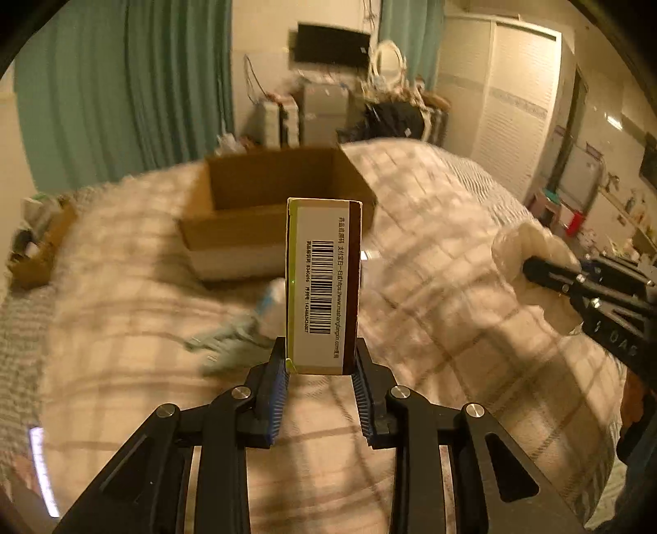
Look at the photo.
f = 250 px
which farther the plaid blanket located at (439, 318) vs the white fluffy cloth located at (516, 243): plaid blanket
grip width for the cardboard box located at (322, 269) (centimeters): 2.8
the cardboard box located at (322, 269) depth (centimeters): 9.6
the cardboard box located at (322, 269) maximum length (centimeters): 7.1
